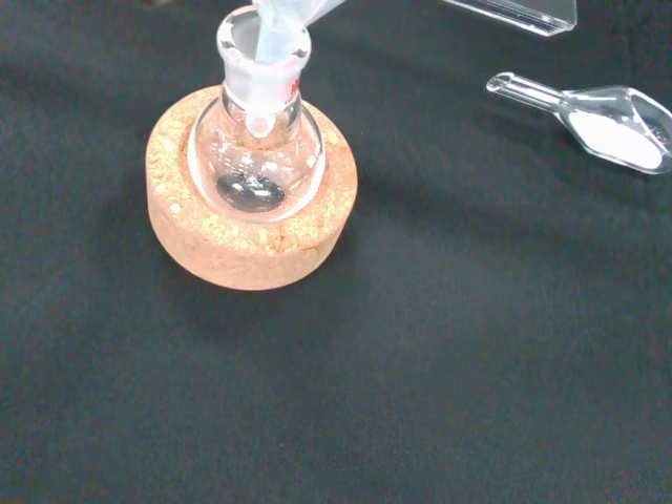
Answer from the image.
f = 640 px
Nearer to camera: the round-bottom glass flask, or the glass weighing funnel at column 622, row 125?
round-bottom glass flask

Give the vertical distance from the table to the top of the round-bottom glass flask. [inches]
3.5

